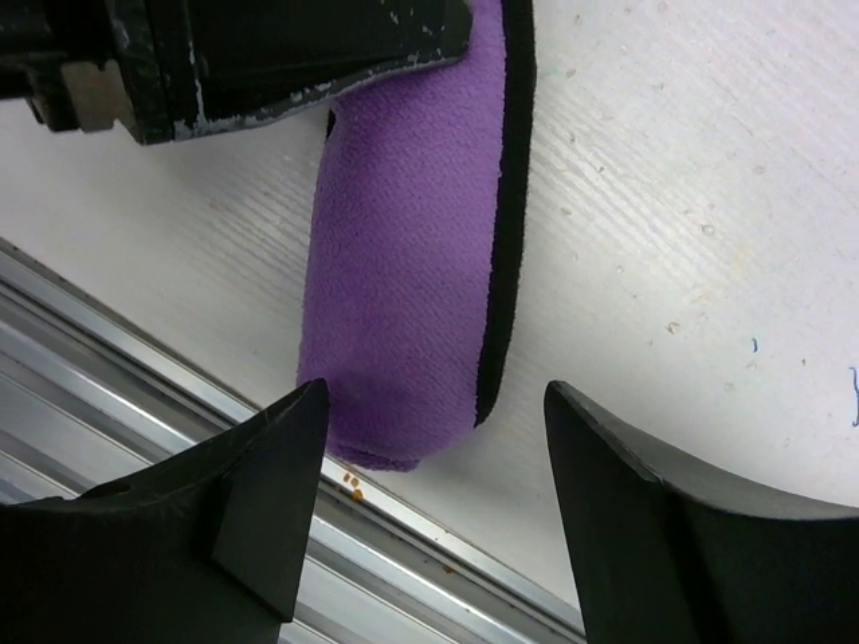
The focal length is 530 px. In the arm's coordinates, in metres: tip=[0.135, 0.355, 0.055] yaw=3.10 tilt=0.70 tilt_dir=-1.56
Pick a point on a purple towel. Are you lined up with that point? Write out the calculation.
Purple towel: at (419, 211)
Where the gripper would land if lowered straight down: (435, 393)
Offset right in the image ~ -0.004 m
Offset up in the image ~ 0.050 m
Image right, in the arm's axes = (cos(yaw), sin(yaw)) = (cos(3.10), sin(3.10)) = (-0.999, 0.042)
Image up, in the arm's axes = (-sin(yaw), cos(yaw)) = (-0.042, -0.999)
Move = offset right * image right + offset up * image up = -0.004 * (-0.999, 0.042) + 0.050 * (-0.042, -0.999) = (0.002, -0.050) m
Goal = tip + move = (0.135, 0.355) + (0.002, -0.050) = (0.137, 0.305) m
Length of the move = sqrt(0.002**2 + (-0.050)**2) = 0.050 m
Lined up (within 0.02 m)? 0.050 >= 0.02, so no
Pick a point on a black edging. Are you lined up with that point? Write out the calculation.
Black edging: at (520, 83)
Where the gripper would land if lowered straight down: (435, 393)
Offset right in the image ~ 0.022 m
Offset up in the image ~ 0.085 m
Image right, in the arm's axes = (cos(yaw), sin(yaw)) = (cos(3.10), sin(3.10)) = (-0.999, 0.042)
Image up, in the arm's axes = (-sin(yaw), cos(yaw)) = (-0.042, -0.999)
Move = offset right * image right + offset up * image up = 0.022 * (-0.999, 0.042) + 0.085 * (-0.042, -0.999) = (-0.026, -0.084) m
Goal = tip + move = (0.135, 0.355) + (-0.026, -0.084) = (0.109, 0.271) m
Length of the move = sqrt((-0.026)**2 + (-0.084)**2) = 0.088 m
Lined up (within 0.02 m)? 0.088 >= 0.02, so no
